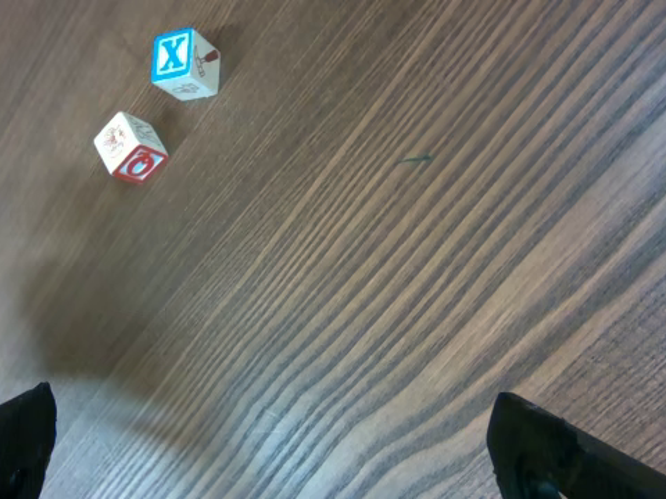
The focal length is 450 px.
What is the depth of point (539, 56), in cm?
20.4
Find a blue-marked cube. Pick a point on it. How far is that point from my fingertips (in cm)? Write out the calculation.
Where the fingertips would meet: at (270, 413), depth ≈ 9.5 cm
Blue-marked cube: at (185, 54), depth ≈ 26.1 cm
Forward = object depth - fingertip depth = 26.1 - 9.5 = 16.6 cm
Right of the fingertips ≈ -5.0 cm
Down from the fingertips ≈ -14.8 cm
Total distance = sqrt(forward^2 + right^2 + down^2) = sqrt(16.6^2 + (-5.0)^2 + (-14.8)^2) = 22.8 cm
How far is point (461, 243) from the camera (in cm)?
21.2
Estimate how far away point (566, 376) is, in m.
0.189
